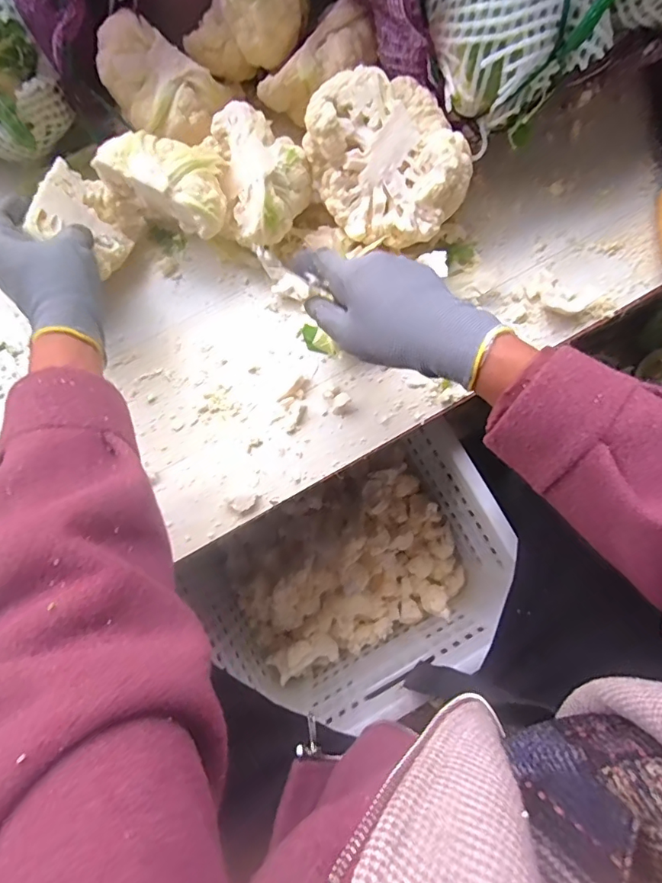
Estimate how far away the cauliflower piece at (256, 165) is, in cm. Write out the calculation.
Edge pixels: (238, 101), (271, 247)
Actual span ≈ 13.7 cm
Span in the image = √((271 − 238)² + (247 − 101)²) = 150 px
Focal length ≈ 490 px
Distance = focal length × actual span ÷ span in the image = 490 × 13.7 ÷ 150 = 44.8 cm
